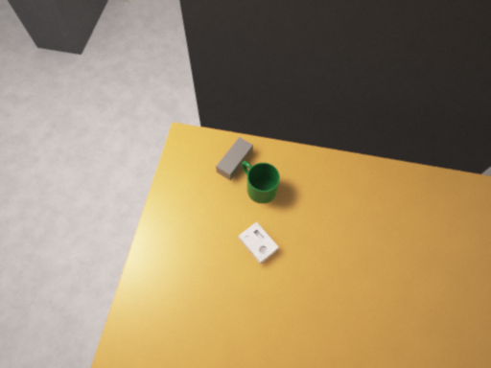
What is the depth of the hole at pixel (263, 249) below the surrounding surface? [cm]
0.8
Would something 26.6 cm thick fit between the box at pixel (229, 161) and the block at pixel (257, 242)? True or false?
false
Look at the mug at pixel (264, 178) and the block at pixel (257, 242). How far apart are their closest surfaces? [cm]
5.4
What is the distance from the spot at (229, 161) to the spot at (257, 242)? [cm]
21.2
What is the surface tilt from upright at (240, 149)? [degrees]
90
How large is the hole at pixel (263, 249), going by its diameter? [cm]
1.9
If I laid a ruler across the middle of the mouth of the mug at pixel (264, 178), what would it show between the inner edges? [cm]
7.0
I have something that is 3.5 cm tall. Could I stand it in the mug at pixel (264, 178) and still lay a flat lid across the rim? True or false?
true
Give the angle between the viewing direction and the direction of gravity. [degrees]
25
